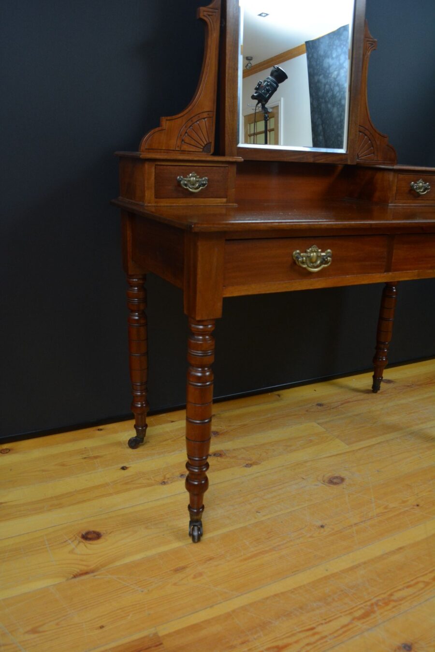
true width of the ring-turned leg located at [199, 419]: 6 cm
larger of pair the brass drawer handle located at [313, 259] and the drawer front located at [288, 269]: the drawer front
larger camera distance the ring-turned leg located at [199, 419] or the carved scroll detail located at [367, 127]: the carved scroll detail
